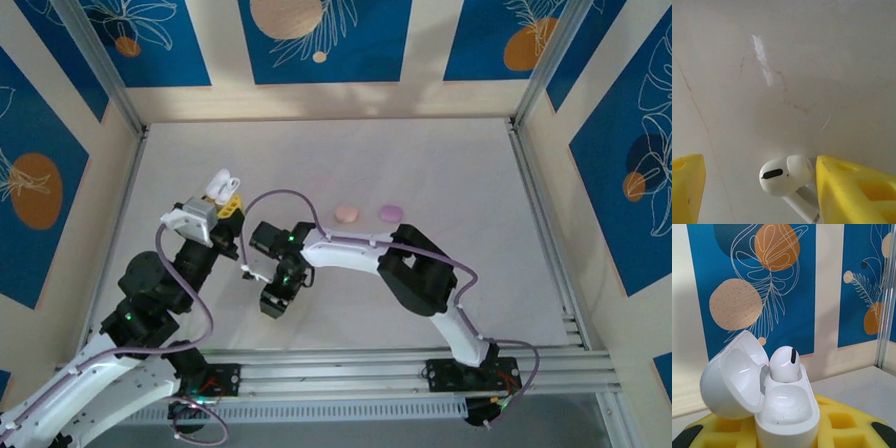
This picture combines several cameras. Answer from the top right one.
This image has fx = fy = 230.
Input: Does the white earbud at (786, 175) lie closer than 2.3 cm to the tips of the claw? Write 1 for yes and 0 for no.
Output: 1
